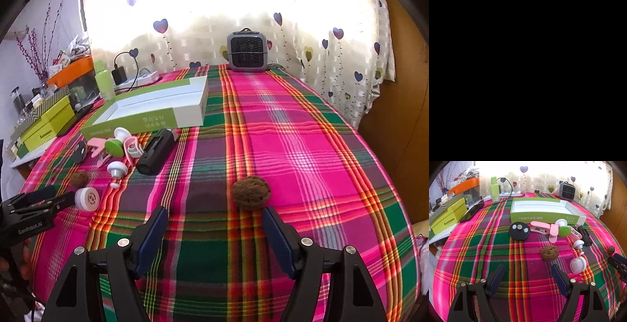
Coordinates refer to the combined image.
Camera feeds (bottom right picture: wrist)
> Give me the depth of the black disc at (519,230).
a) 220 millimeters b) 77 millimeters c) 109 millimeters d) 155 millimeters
d)
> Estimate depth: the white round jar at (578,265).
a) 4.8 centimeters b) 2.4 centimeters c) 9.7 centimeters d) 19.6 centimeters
c)
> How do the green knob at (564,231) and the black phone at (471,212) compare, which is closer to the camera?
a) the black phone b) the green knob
b)
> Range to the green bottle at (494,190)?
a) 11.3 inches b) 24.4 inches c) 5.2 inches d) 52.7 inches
a)
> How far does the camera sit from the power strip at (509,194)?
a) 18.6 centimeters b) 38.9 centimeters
b)
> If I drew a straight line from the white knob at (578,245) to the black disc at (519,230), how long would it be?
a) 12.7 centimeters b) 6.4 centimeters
a)
